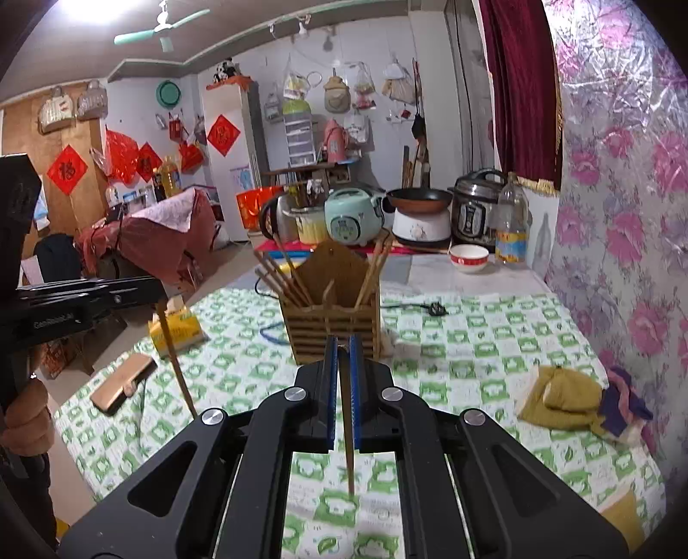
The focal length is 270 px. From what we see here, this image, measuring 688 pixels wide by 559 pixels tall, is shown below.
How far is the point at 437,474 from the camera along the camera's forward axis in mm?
43

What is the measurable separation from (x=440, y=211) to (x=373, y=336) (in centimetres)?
65.7

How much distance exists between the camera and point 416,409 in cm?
6.8

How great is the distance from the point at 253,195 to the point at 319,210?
1.261 m

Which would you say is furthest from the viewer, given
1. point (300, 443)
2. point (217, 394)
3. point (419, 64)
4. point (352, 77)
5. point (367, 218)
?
point (352, 77)

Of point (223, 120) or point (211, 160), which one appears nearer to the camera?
point (223, 120)

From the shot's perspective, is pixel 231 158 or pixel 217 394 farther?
pixel 231 158

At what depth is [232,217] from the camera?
2.647 metres

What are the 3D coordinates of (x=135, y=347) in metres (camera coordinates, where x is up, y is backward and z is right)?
(-0.175, -0.475, -0.504)

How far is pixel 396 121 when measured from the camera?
210.4 centimetres

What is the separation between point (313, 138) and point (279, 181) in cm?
51.9

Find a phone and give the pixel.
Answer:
[122,382]

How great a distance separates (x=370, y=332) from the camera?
0.382m

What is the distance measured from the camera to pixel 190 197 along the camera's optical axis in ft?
5.608

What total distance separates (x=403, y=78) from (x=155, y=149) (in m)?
2.609

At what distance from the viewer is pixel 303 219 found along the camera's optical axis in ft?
3.564

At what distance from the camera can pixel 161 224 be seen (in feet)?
4.711

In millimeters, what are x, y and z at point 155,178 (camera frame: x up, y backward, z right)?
(704, -1472, -1379)

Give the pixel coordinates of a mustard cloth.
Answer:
(563, 397)
